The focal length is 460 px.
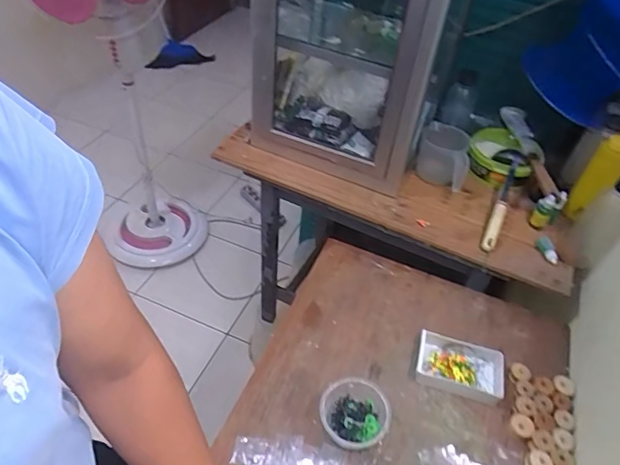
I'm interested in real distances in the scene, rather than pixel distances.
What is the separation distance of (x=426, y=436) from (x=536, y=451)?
0.164 meters

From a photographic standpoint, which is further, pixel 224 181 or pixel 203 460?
pixel 224 181

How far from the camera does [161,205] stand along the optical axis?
6.217 ft

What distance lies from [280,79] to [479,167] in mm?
480

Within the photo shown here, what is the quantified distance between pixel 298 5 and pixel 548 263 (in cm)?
81.1

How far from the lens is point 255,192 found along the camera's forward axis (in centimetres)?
206.4

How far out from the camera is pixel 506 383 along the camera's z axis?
0.781 meters

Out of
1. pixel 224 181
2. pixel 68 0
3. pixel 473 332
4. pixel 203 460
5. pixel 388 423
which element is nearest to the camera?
pixel 203 460

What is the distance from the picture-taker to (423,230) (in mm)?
916

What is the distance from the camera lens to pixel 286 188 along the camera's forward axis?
39.30 inches

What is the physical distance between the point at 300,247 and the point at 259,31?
37.94 inches

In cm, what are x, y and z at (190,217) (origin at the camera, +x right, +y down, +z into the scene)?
(-50.1, -6.1, 192.4)

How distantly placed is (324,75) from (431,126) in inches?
10.57

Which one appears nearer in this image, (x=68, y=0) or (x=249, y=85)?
(x=68, y=0)

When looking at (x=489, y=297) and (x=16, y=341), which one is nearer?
(x=16, y=341)

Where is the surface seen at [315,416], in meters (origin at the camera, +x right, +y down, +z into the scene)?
(0.009, 0.288, 0.716)

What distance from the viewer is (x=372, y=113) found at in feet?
3.236

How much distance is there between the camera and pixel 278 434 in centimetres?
68.8

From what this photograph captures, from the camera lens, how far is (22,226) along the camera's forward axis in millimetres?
251

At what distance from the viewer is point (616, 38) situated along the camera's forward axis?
0.750 m

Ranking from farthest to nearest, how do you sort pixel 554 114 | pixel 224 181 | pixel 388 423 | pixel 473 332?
pixel 224 181 > pixel 554 114 > pixel 473 332 > pixel 388 423

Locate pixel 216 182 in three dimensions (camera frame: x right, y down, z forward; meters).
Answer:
(-0.449, -0.238, 2.195)

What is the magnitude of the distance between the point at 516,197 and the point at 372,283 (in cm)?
41.0
